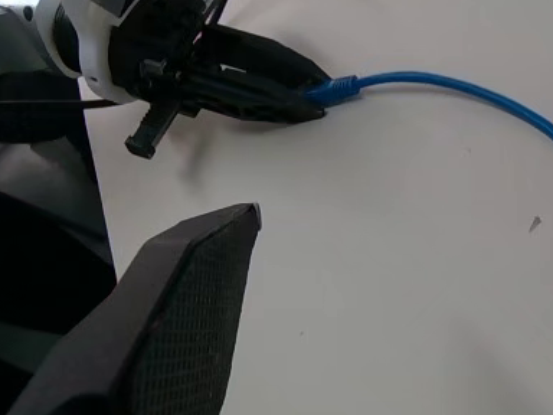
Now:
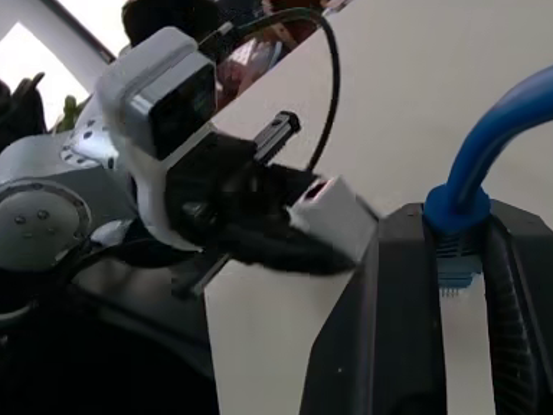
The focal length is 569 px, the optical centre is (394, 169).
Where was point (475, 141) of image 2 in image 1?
on the gripper
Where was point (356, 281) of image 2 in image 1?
on the gripper
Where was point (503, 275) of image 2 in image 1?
on the gripper
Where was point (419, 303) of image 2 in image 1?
on the gripper
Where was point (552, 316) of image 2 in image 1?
on the gripper
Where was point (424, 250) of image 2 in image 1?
on the gripper
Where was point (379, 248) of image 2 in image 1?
on the gripper
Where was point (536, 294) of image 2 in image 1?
on the gripper
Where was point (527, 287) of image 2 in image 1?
on the gripper
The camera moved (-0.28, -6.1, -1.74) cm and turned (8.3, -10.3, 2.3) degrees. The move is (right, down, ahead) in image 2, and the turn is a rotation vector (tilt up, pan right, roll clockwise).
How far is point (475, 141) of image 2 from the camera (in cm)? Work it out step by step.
Same point in image 1: it moves with the camera, so can't triangulate
Depth ≈ 7.5 cm
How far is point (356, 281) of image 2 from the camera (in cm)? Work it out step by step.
Same point in image 1: it moves with the camera, so can't triangulate
Depth ≈ 7.3 cm
